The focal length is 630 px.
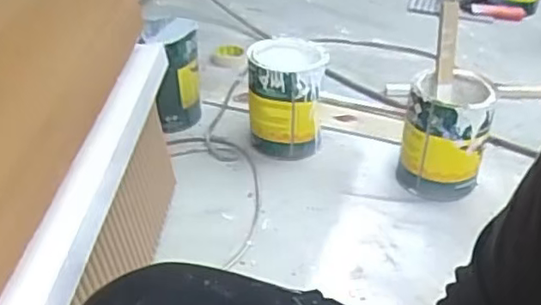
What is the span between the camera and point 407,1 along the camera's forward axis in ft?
6.22

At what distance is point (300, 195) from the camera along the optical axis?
1186 millimetres

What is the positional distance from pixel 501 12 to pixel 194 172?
1.05 meters

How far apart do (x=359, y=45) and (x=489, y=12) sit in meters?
0.40

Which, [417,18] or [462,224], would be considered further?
[417,18]

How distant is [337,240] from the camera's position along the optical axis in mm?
1096

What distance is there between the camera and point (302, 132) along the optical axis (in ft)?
4.23

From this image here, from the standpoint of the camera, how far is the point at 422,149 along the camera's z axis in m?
1.13

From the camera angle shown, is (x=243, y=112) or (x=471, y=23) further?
(x=471, y=23)

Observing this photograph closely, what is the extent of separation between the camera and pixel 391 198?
3.884 ft

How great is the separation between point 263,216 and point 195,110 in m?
0.35

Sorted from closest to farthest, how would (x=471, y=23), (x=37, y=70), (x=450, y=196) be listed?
(x=37, y=70) < (x=450, y=196) < (x=471, y=23)

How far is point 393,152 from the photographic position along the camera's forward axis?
52.05 inches

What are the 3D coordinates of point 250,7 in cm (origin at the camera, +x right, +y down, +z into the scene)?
(-5.4, -41.0, 188.1)

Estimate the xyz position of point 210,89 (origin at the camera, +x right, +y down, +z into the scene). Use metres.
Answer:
(-0.133, -0.138, 1.469)

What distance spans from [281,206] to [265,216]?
0.04 m

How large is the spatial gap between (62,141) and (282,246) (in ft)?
1.40

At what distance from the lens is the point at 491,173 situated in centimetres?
126.5

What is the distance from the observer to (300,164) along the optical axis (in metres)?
1.28

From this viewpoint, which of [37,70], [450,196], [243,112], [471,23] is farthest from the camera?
[471,23]

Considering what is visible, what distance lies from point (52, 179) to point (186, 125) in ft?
1.03

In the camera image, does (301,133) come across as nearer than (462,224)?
No

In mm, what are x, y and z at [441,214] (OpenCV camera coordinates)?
(319, 115, 1155)
